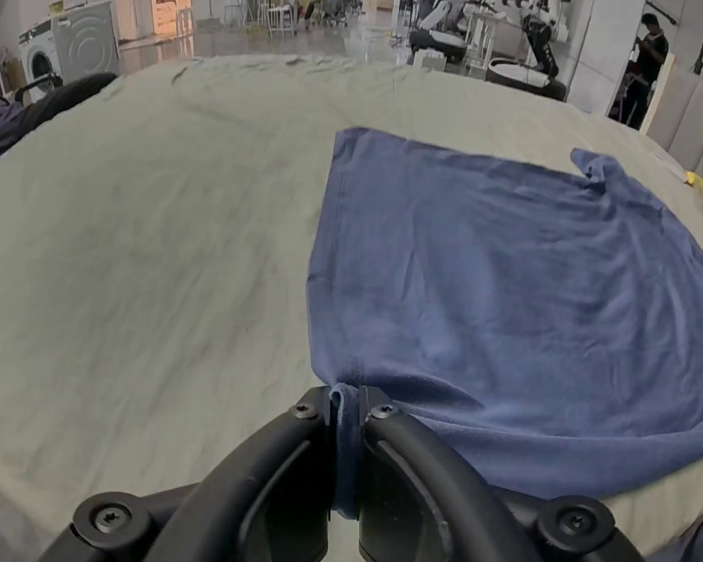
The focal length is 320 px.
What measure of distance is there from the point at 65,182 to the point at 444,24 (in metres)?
4.311

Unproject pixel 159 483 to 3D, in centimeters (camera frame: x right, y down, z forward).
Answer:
(-11.5, 12.7, 14.8)

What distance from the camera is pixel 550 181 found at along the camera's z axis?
0.414 metres

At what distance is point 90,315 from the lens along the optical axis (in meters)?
0.210

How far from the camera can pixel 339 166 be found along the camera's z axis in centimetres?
37.1

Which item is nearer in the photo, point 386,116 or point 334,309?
point 334,309

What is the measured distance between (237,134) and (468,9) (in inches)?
166.21

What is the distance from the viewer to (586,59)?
82.24 inches

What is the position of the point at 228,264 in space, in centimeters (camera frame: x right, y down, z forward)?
(-10.5, -1.3, 26.0)

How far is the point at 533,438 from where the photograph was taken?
17.7 centimetres

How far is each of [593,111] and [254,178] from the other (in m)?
3.247

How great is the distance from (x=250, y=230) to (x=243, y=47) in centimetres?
445.0

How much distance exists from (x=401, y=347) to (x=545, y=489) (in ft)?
0.478

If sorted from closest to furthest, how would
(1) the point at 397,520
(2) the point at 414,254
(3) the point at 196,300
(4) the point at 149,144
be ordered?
(1) the point at 397,520
(3) the point at 196,300
(2) the point at 414,254
(4) the point at 149,144

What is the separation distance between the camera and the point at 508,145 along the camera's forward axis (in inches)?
19.27

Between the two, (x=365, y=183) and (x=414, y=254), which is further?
(x=365, y=183)

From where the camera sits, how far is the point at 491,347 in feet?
0.754

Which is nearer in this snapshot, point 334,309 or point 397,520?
point 397,520

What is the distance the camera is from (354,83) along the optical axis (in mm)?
632

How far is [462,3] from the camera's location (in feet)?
8.457

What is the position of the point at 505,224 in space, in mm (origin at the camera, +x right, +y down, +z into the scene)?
(176, -62, 333)

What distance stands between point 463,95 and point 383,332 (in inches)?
27.85

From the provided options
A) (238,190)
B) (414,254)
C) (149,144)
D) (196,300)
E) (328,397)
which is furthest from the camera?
(149,144)
